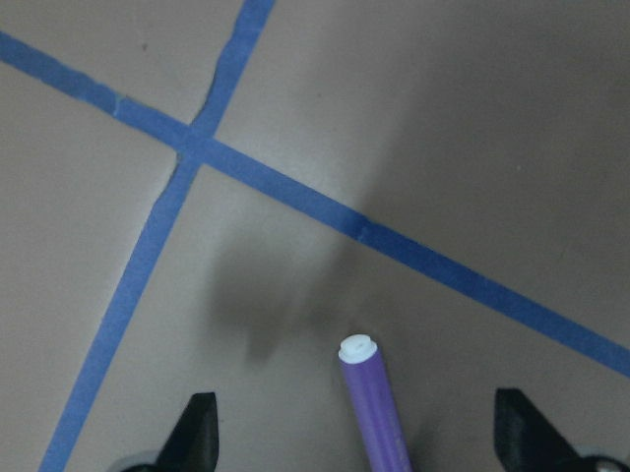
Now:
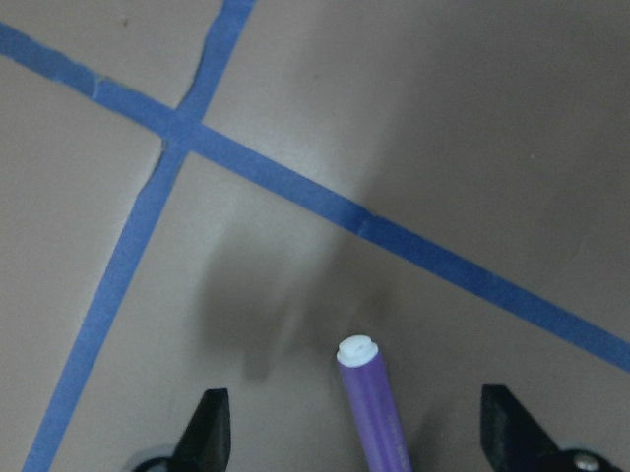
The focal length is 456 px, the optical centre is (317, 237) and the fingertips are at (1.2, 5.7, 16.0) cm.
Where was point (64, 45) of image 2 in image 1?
[89, 68]
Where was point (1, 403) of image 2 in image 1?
[23, 400]
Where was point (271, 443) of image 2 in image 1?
[275, 437]
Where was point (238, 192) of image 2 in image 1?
[247, 201]
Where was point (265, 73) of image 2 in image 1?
[272, 92]
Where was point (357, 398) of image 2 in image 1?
[358, 394]
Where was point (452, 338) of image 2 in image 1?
[447, 338]
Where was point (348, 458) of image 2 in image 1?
[349, 452]
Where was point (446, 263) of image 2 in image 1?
[440, 266]
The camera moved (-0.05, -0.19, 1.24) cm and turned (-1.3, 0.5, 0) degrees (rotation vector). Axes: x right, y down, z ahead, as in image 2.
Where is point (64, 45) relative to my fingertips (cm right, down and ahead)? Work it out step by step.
In image 1: (89, 68)
Lens distortion: small
With the camera's turn undone = (89, 68) rotated by (1.3, -0.5, 0) degrees = (82, 55)
Disparity in x = 82 - 64 = 18 px
Pixels from centre = 82 - 317 = -235 px
Depth = (focal length * move right - pixels from centre * move ahead) / disparity = (456 * (-0.05) - (-235) * 1.24) / 18 = (-22.8 - (-291.4)) / 18 = 268.6 / 18 = 14.9 cm
Right of the camera = (x - centre x) * depth / focal length = (64 - 317) * 14.9 / 456 = -8.3 cm
Down from the camera = (y - centre y) * depth / focal length = (45 - 237) * 14.9 / 456 = -6.3 cm
From the fingertips = (right, down, depth) - fingertips = (-8.3, -6.3, 14.9) - (1.2, 5.7, 16.0) = (-9.5, -12.0, -1.1) cm
Would the fingertips close on that exact spot? no
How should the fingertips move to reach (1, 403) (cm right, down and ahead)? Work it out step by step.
In image 1: (23, 400)
Lens distortion: small
With the camera's turn undone = (23, 400) rotated by (1.3, -0.5, 0) degrees = (20, 389)
Disparity in x = 20 - 1 = 19 px
Pixels from centre = 20 - 317 = -297 px
Depth = (focal length * move right - pixels from centre * move ahead) / disparity = (456 * (-0.05) - (-297) * 1.24) / 19 = (-22.8 - (-368.28)) / 19 = 345.48 / 19 = 18.2 cm
Right of the camera = (x - centre x) * depth / focal length = (1 - 317) * 18.2 / 456 = -12.6 cm
Down from the camera = (y - centre y) * depth / focal length = (403 - 237) * 18.2 / 456 = 6.6 cm
From the fingertips = (right, down, depth) - fingertips = (-12.6, 6.6, 18.2) - (1.2, 5.7, 16.0) = (-13.8, 0.9, 2.2) cm
Would the fingertips close on that exact spot? no
